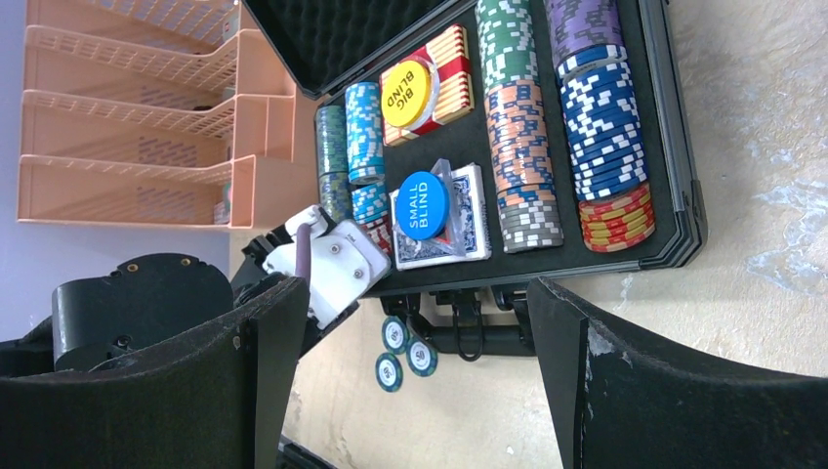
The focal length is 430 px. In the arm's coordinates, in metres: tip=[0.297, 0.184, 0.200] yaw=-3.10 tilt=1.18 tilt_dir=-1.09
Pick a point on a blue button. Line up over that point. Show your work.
Blue button: at (421, 209)
Where the gripper would land: (621, 283)
Error right in the picture ≈ -0.109 m
Error up in the picture ≈ 0.053 m
Picture right, in the arm's axes = (cos(yaw), sin(yaw)) = (cos(-3.10), sin(-3.10)) = (-0.999, -0.042)
Picture up, in the arm's axes = (-sin(yaw), cos(yaw)) = (0.042, -0.999)
Move = error right × picture right + error up × picture up = -0.109 × (-0.999, -0.042) + 0.053 × (0.042, -0.999) = (0.111, -0.048) m
New position = tip + move = (0.297, 0.184) + (0.111, -0.048) = (0.408, 0.136) m
Length of the move = √(0.111² + (-0.048)²) = 0.121 m
Lined up before the move (within 0.02 m)? 0.121 ≥ 0.02, so no
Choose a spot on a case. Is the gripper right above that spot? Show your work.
Case: at (337, 41)
Where the gripper would land: (621, 283)
Error right in the picture ≈ -0.230 m
Error up in the picture ≈ 0.233 m
Picture right, in the arm's axes = (cos(yaw), sin(yaw)) = (cos(-3.10), sin(-3.10)) = (-0.999, -0.042)
Picture up, in the arm's axes = (-sin(yaw), cos(yaw)) = (0.042, -0.999)
Move = error right × picture right + error up × picture up = -0.230 × (-0.999, -0.042) + 0.233 × (0.042, -0.999) = (0.240, -0.223) m
New position = tip + move = (0.297, 0.184) + (0.240, -0.223) = (0.537, -0.039) m
Length of the move = √(0.240² + (-0.223)²) = 0.328 m
Lined up (within 0.02 m)? 0.328 ≥ 0.02, so no
